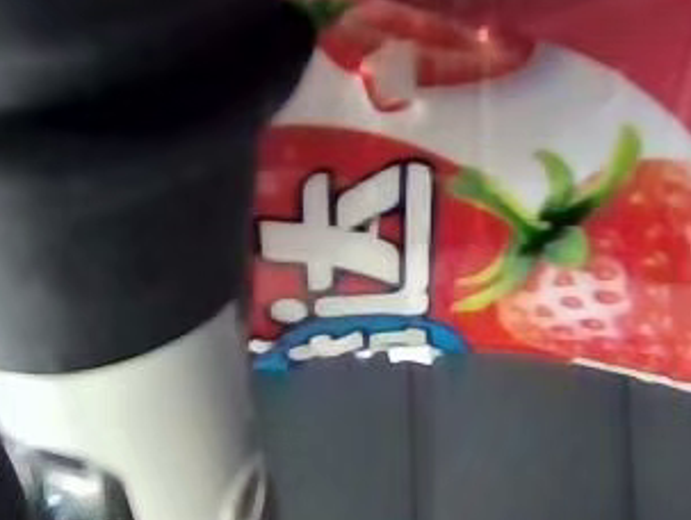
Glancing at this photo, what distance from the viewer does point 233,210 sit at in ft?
0.22

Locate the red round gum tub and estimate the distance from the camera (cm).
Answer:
(630, 197), 8.3 cm

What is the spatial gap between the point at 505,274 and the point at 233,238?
0.121 ft

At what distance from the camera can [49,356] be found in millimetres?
66

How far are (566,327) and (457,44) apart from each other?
1.52 inches

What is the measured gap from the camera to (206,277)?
0.07 metres

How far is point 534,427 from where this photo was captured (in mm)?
617

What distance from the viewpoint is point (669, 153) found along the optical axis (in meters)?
0.08

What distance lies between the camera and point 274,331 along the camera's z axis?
9.1 centimetres

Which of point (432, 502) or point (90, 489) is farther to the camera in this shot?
point (432, 502)

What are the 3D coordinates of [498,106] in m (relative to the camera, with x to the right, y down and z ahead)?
(0.018, -0.019, 0.082)

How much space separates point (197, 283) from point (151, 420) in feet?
0.05

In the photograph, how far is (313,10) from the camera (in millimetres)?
82

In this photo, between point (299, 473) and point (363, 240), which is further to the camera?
point (299, 473)

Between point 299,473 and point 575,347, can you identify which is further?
point 299,473

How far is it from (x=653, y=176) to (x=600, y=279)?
0.046 feet

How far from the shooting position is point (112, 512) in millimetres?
78

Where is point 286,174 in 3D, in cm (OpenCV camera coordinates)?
(-0.7, -1.0, 8.4)
